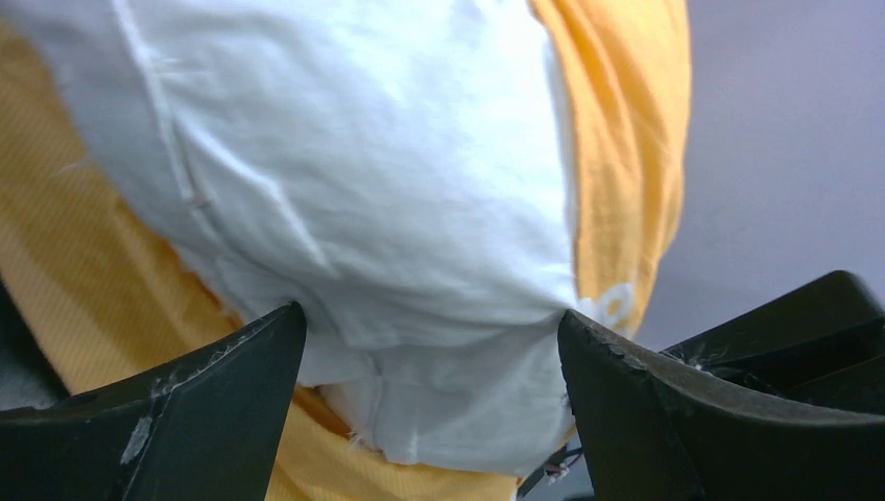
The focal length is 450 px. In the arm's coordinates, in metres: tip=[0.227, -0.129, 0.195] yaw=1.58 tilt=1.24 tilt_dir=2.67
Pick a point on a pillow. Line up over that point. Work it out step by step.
Pillow: at (366, 188)
Where the gripper would land: (427, 308)
Offset right in the picture ~ -0.040 m
Offset up in the picture ~ 0.030 m
Picture right, in the arm's axes = (cos(yaw), sin(yaw)) = (cos(1.58), sin(1.58)) = (-0.009, 1.000)
Picture up, in the arm's axes = (-sin(yaw), cos(yaw)) = (-1.000, -0.009)
Move = offset right * picture right + offset up * picture up = -0.040 * (-0.009, 1.000) + 0.030 * (-1.000, -0.009) = (-0.030, -0.040) m
Target = tip + move = (0.227, -0.129) + (-0.030, -0.040) = (0.197, -0.169) m
Length of the move = sqrt((-0.030)**2 + (-0.040)**2) = 0.050 m
Lined up already (within 0.02 m)? 0.050 >= 0.02, so no
